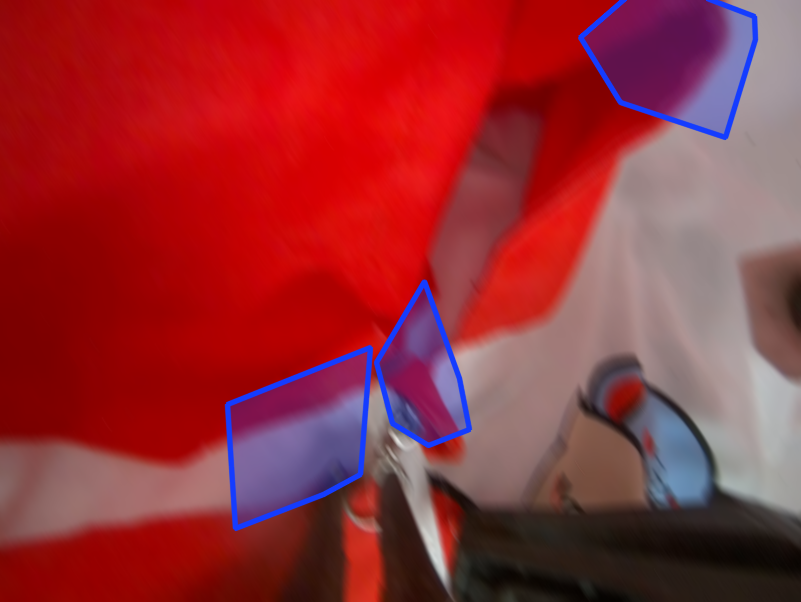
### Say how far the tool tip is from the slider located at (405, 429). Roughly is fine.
roughly 2 centimeters

